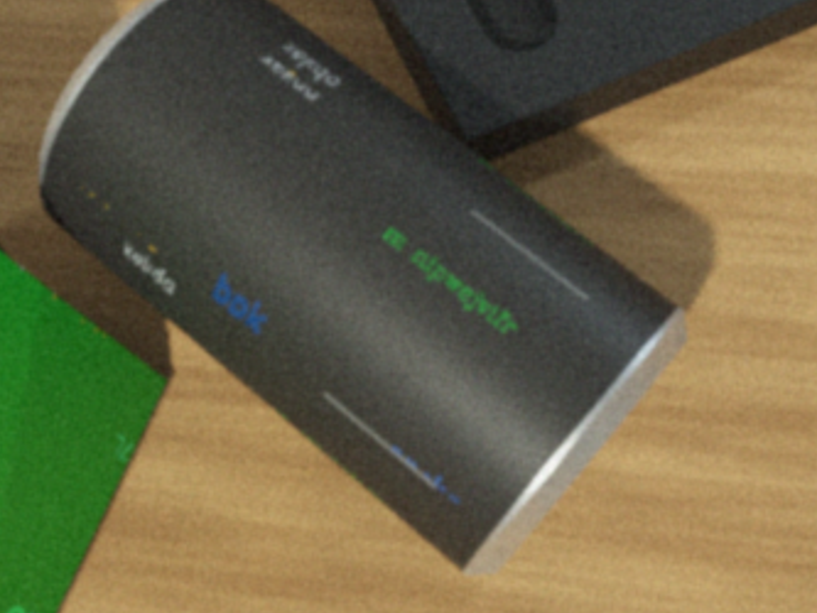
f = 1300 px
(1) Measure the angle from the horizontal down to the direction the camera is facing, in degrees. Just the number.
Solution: 72
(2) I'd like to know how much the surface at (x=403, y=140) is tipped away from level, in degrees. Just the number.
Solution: 34
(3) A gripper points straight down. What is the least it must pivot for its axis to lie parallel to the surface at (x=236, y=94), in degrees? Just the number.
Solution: 84
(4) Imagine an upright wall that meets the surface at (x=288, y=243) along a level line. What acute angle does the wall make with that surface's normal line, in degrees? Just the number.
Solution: 22
